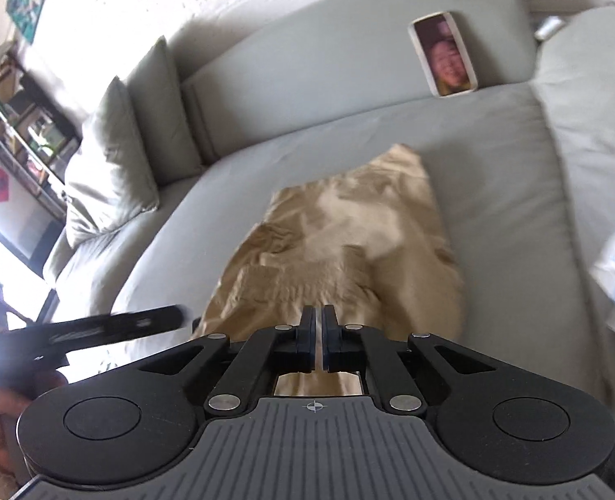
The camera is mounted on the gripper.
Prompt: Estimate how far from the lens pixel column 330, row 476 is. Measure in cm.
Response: 4.0 centimetres

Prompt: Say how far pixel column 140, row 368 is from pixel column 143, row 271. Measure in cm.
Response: 57.2 centimetres

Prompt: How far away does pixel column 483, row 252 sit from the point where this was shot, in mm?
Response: 235 millimetres

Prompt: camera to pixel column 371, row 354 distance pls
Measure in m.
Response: 0.080 metres

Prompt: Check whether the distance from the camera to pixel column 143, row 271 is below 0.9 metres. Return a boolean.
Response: true

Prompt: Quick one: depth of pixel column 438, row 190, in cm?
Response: 31.1 centimetres

